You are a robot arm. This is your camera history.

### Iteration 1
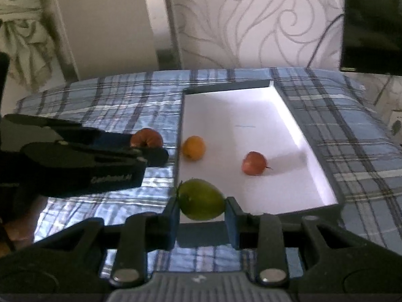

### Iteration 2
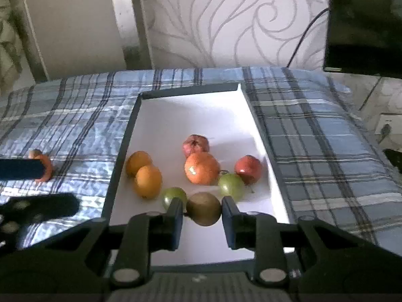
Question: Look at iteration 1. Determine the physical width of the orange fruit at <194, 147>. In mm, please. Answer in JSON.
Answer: {"estimate_mm": 33}

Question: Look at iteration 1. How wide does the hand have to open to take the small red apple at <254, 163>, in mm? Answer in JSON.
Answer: {"estimate_mm": 33}

